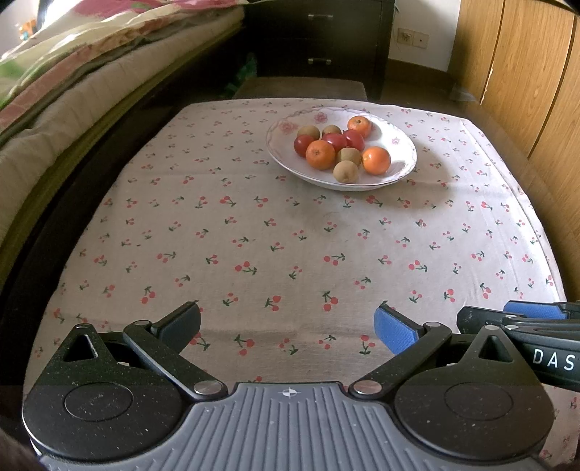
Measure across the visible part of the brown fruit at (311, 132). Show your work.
True size ≈ 2.9 cm
Edges: (298, 129), (320, 134)
Apparent size = √((320 − 298)² + (134 − 129)²) = 23 px
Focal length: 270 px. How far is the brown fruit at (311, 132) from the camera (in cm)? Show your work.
Depth = focal length × true size ÷ apparent size = 270 × 2.9 ÷ 23 = 34.0 cm
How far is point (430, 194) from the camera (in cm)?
29.6
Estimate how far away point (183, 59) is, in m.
0.477
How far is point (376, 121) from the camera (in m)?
0.347
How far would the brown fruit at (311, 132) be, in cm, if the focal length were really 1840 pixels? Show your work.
Depth = focal length × true size ÷ apparent size = 1840 × 2.9 ÷ 23 = 232.0 cm
